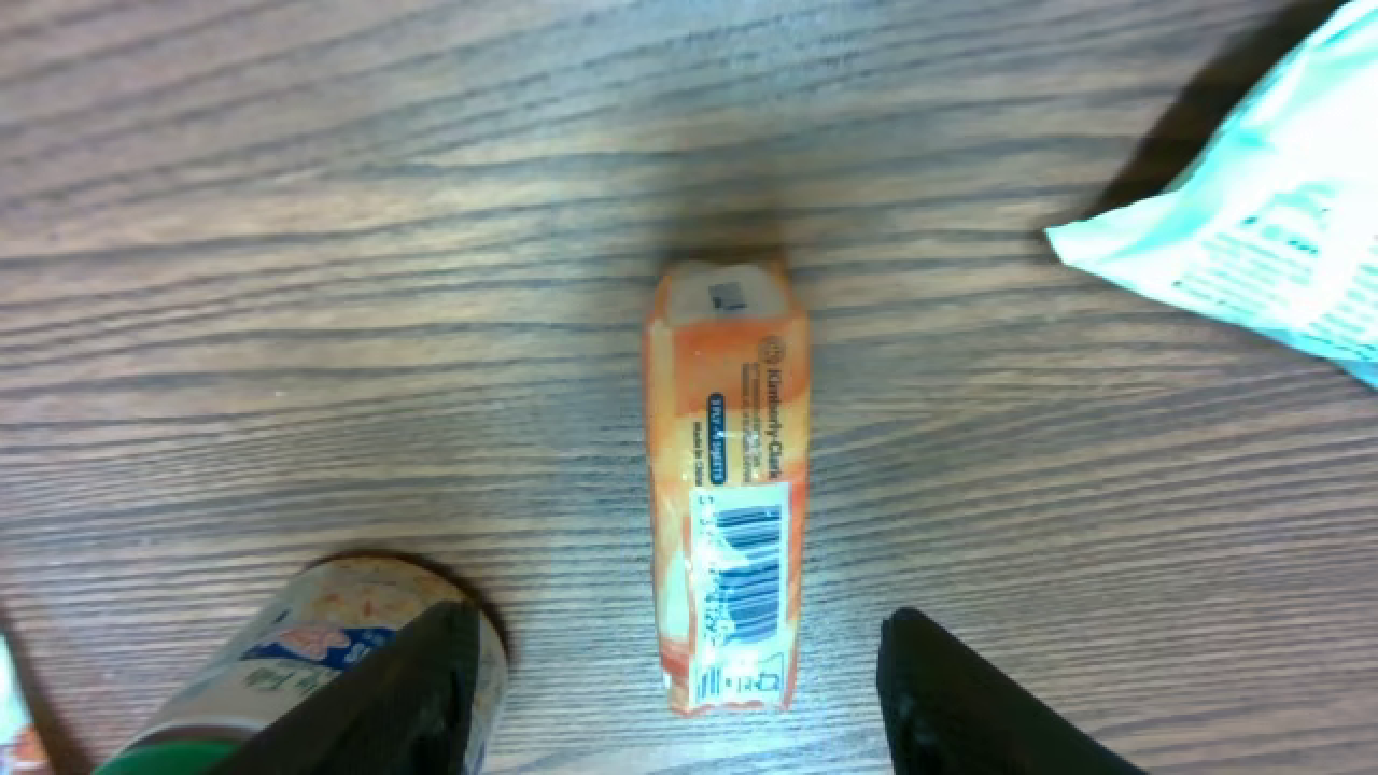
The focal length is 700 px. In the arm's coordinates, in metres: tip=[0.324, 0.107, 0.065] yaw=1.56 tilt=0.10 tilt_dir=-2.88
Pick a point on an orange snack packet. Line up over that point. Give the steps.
Orange snack packet: at (724, 354)
Spot straight below the gripper: (685, 563)
Offset right in the picture ≈ 0.006 m
Offset up in the picture ≈ 0.034 m
Picture right, in the arm's axes = (cos(yaw), sin(yaw)) = (cos(1.56), sin(1.56)) = (0.011, 1.000)
Picture up, in the arm's axes = (-sin(yaw), cos(yaw)) = (-1.000, 0.011)
Move = offset right × picture right + offset up × picture up = 0.006 × (0.011, 1.000) + 0.034 × (-1.000, 0.011) = (-0.034, 0.006) m
Goal = tip + move = (0.324, 0.107) + (-0.034, 0.006) = (0.290, 0.113) m
Length of the move = √((-0.034)² + 0.006²) = 0.035 m
Already lined up (within 0.02 m)? 0.035 ≥ 0.02, so no
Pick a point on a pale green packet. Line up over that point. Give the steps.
Pale green packet: at (1245, 246)
Spot straight below the gripper: (685, 563)
Offset right in the picture ≈ 0.097 m
Offset up in the picture ≈ 0.047 m
Picture right, in the arm's axes = (cos(yaw), sin(yaw)) = (cos(1.56), sin(1.56)) = (0.011, 1.000)
Picture up, in the arm's axes = (-sin(yaw), cos(yaw)) = (-1.000, 0.011)
Move = offset right × picture right + offset up × picture up = 0.097 × (0.011, 1.000) + 0.047 × (-1.000, 0.011) = (-0.046, 0.098) m
Goal = tip + move = (0.324, 0.107) + (-0.046, 0.098) = (0.278, 0.205) m
Length of the move = √((-0.046)² + 0.098²) = 0.108 m
Already lined up (within 0.02 m)? 0.108 ≥ 0.02, so no
